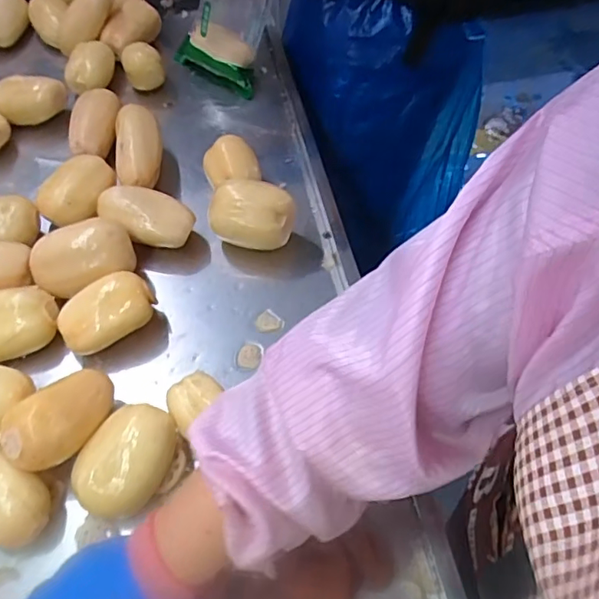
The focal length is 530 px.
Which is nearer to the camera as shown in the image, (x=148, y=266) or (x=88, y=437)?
(x=88, y=437)

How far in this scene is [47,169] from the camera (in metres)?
0.82

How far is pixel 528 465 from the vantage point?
11.53 inches

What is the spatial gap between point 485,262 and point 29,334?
50.3cm

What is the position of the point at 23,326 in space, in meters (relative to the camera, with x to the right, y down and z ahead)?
(-0.310, 0.030, 0.578)

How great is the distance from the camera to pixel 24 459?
1.560 feet

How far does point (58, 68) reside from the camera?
903mm

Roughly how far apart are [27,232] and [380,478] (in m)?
0.54

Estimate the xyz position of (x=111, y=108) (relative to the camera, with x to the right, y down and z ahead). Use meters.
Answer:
(-0.285, -0.290, 0.775)

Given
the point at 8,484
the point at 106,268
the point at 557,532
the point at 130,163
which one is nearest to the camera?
the point at 557,532

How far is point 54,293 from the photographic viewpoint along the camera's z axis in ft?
2.03

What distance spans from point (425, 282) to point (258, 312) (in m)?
0.37

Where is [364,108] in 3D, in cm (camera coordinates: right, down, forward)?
(10.6, -31.9, 88.7)

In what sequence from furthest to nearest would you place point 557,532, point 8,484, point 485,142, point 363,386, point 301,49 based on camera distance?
1. point 485,142
2. point 301,49
3. point 8,484
4. point 363,386
5. point 557,532

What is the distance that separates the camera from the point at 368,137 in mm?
911

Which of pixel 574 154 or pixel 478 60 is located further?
pixel 478 60

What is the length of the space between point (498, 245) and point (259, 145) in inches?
25.94

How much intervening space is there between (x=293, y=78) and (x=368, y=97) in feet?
0.42

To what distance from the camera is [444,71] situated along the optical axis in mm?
882

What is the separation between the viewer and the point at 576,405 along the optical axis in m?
0.27

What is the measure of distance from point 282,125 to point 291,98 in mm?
45

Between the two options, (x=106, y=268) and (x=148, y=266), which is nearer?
(x=106, y=268)

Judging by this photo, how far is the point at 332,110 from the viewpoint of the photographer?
0.88 m
